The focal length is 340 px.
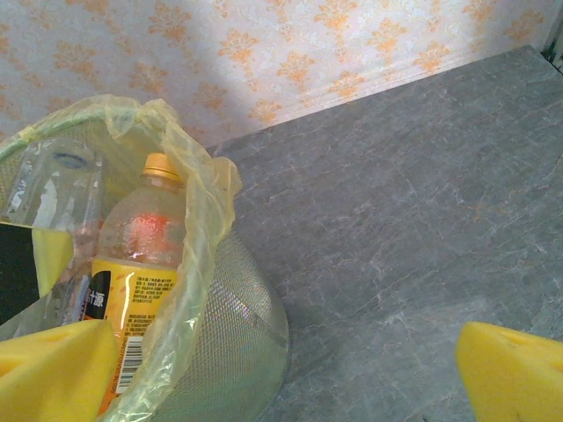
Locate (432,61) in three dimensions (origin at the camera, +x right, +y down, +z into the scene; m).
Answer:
(0.241, -0.241, 0.558)

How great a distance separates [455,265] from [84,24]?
21.59 inches

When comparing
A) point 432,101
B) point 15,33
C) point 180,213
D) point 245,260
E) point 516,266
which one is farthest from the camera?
point 432,101

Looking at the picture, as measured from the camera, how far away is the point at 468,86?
546 millimetres

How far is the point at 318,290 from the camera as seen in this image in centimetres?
43.9

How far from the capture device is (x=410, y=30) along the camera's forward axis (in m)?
0.510

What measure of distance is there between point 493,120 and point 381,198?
0.680 feet

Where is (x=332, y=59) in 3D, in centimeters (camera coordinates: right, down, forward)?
(7.2, -22.9, 52.8)

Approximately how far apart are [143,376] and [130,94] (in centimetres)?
48.0

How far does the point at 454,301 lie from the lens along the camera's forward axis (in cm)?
39.1

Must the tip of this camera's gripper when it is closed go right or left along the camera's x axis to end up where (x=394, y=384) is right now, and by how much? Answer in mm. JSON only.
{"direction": "right", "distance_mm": 116}

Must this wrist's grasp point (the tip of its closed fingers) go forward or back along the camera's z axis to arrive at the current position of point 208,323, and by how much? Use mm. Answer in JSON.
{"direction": "forward", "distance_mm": 111}

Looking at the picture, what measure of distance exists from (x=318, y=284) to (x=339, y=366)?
10.0 centimetres

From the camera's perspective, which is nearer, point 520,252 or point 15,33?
point 520,252

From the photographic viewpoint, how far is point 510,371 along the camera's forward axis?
2.90 inches

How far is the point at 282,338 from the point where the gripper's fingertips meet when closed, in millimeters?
298

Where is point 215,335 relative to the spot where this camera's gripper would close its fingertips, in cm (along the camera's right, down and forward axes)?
(-4.4, 4.5, 12.4)

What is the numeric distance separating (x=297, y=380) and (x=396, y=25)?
50.0 centimetres

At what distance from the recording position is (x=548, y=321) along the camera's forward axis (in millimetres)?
357

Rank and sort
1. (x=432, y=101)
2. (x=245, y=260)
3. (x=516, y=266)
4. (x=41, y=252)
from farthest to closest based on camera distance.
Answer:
(x=432, y=101)
(x=516, y=266)
(x=245, y=260)
(x=41, y=252)

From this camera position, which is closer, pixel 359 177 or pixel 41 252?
pixel 41 252

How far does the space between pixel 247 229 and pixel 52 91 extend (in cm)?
34.8

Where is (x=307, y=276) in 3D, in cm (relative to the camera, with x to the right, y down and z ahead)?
(2.9, 9.0, 45.3)

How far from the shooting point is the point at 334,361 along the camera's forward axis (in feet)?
1.282

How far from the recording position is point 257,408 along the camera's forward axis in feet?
1.141

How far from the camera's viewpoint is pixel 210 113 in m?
0.575

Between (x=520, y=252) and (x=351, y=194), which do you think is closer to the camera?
(x=520, y=252)
